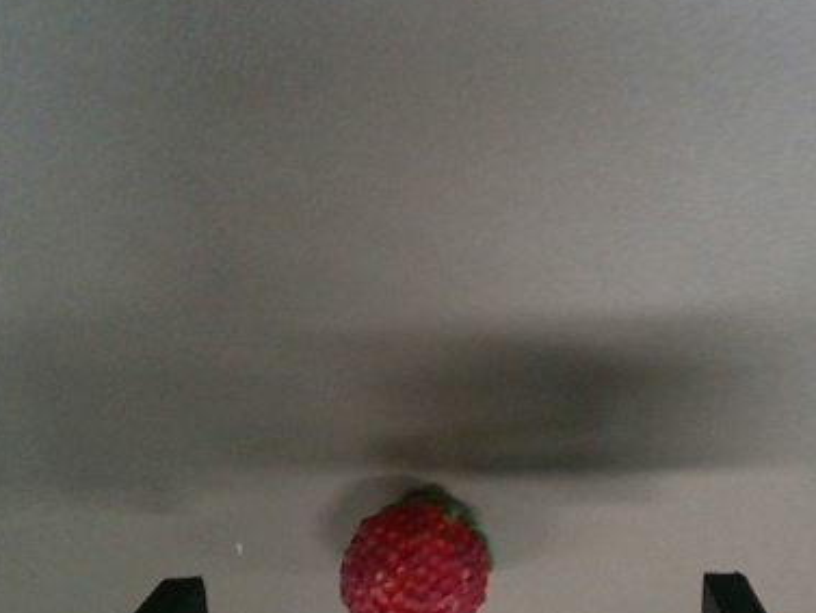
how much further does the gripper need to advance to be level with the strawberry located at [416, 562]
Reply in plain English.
Counting only the direction the gripper points, the strawberry located at [416, 562] is ahead of the jaw tips by 0.7 cm.
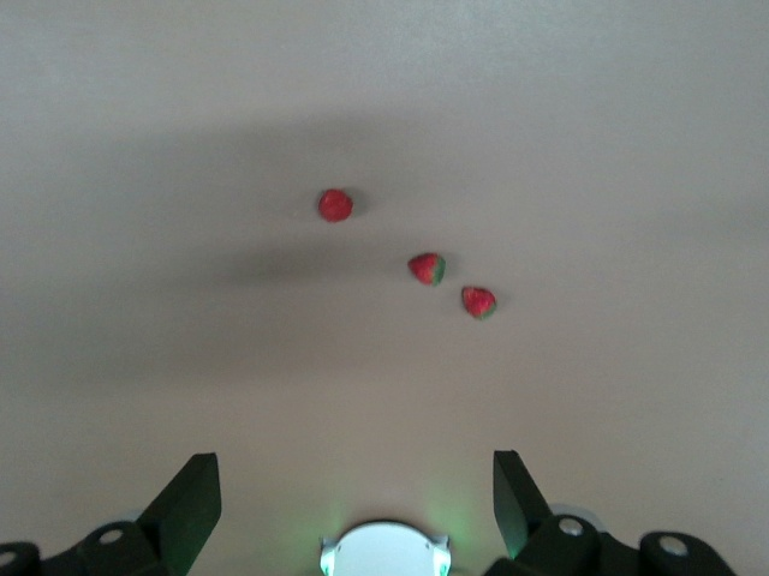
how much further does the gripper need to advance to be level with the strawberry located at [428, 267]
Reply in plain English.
Counting only the direction the gripper points, the strawberry located at [428, 267] is ahead of the jaw tips by 30.7 cm.
